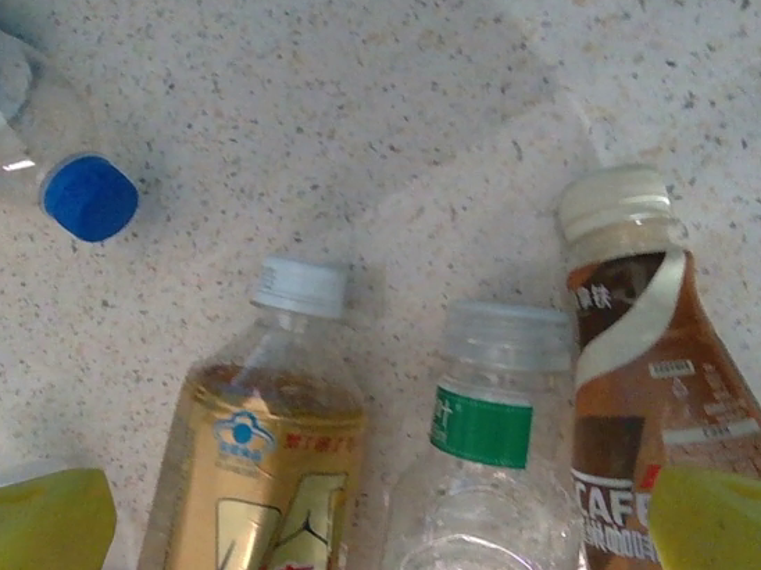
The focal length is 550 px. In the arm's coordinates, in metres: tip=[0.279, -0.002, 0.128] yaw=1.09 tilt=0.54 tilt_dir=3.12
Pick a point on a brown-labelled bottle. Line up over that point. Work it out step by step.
Brown-labelled bottle: pixel (664, 397)
Where the gripper would land: (442, 410)
Offset right in the image: about 0.062 m
Offset up in the image: about 0.007 m
Image right, in the arm's axes = (cos(yaw), sin(yaw)) = (cos(1.09), sin(1.09)) = (0.462, 0.887)
Image up, in the arm's axes = (-sin(yaw), cos(yaw)) = (-0.887, 0.462)
Move = offset right * image right + offset up * image up = 0.062 * (0.462, 0.887) + 0.007 * (-0.887, 0.462) = (0.022, 0.058) m
Target = tip + move = (0.279, -0.002) + (0.022, 0.058) = (0.301, 0.056) m
Length of the move = sqrt(0.022^2 + 0.058^2) = 0.062 m
Lined up before moving (within 0.02 m)? 0.062 >= 0.02, so no
